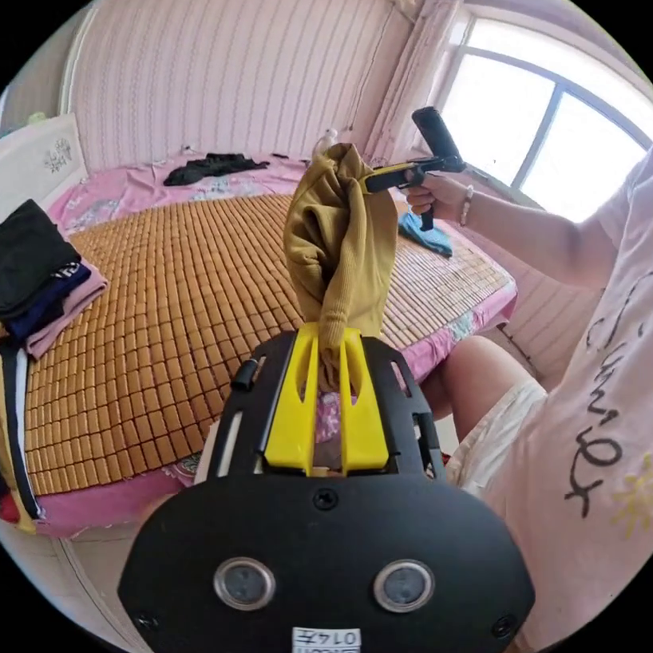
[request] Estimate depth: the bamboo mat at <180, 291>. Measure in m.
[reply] 0.492
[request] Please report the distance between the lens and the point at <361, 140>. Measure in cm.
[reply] 210.6
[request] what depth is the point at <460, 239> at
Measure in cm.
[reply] 128.0
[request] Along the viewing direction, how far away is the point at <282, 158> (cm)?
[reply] 161.6
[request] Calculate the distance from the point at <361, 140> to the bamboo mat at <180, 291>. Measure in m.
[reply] 2.769
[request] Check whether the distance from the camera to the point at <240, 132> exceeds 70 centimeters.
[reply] yes
